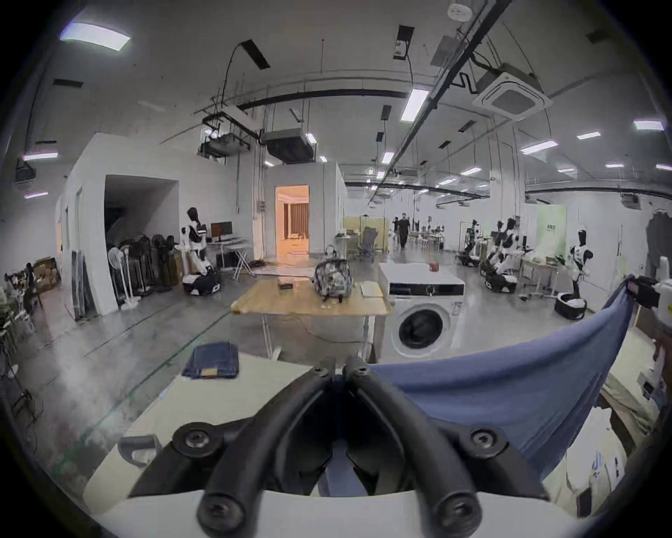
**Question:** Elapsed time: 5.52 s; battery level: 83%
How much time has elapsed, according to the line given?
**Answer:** The elapsed time is 5.52 s.

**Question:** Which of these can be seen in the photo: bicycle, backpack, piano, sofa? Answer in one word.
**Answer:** Backpack

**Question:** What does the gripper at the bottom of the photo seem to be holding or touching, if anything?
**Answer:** Some blue cloth

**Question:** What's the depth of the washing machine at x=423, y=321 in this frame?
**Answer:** 1.37 m.

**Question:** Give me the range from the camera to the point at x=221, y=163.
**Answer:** 4.89 m.

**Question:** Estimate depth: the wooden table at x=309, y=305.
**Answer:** 1.21 m.

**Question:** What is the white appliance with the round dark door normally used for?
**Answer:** It is normally used for washing clothes.

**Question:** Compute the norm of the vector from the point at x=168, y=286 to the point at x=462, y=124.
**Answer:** 10.23 m.

